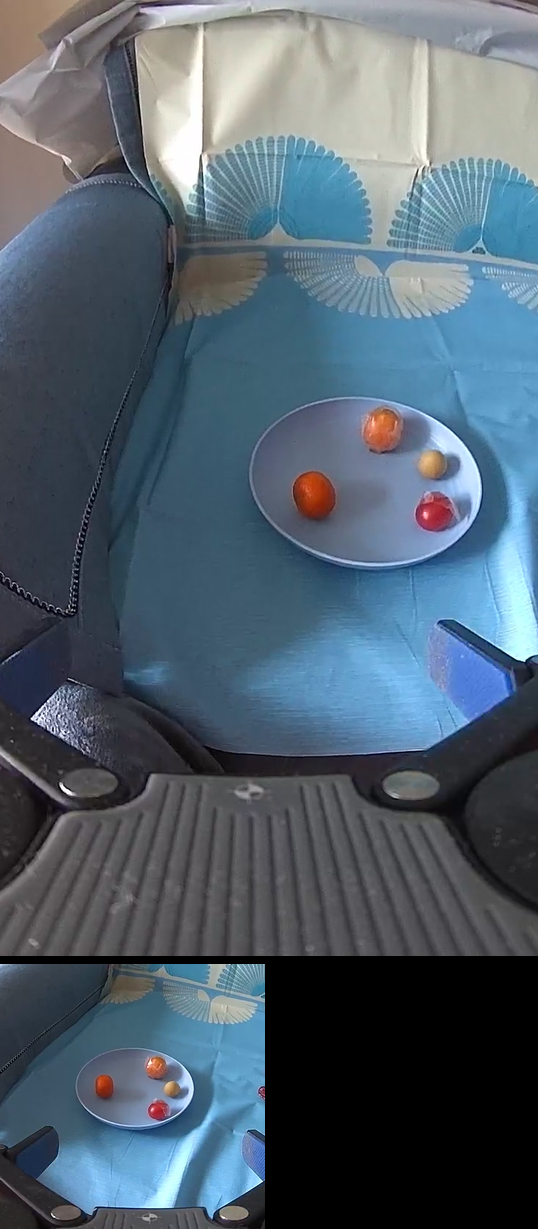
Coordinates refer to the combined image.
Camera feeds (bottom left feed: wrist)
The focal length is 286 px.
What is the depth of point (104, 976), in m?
0.748
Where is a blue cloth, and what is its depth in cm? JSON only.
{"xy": [229, 1151], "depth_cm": 37.9}
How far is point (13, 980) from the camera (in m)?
0.483
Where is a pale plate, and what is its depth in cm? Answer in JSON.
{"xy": [92, 1101], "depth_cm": 43.5}
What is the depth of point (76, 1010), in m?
0.645
